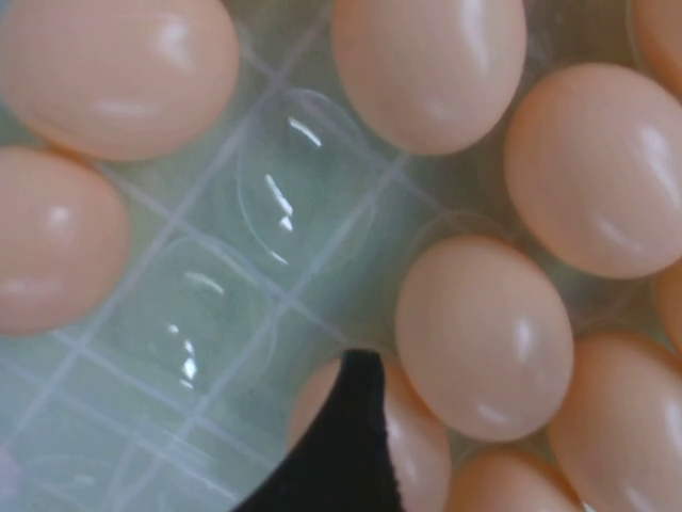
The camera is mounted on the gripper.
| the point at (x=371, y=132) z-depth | 18.0 centimetres |
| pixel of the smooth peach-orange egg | (x=421, y=453) |
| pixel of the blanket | Not in frame |
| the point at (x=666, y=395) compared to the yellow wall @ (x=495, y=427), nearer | Yellow wall not found |
